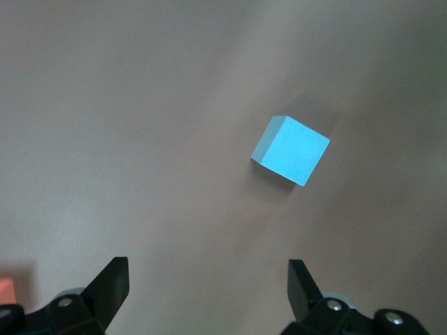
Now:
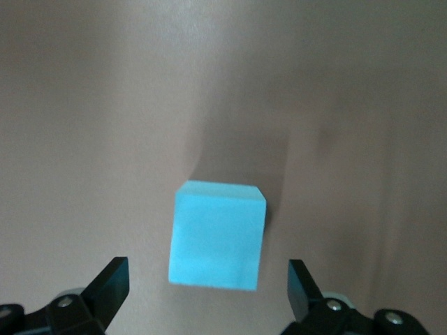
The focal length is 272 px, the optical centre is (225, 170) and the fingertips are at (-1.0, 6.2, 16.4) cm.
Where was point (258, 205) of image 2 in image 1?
[325, 141]
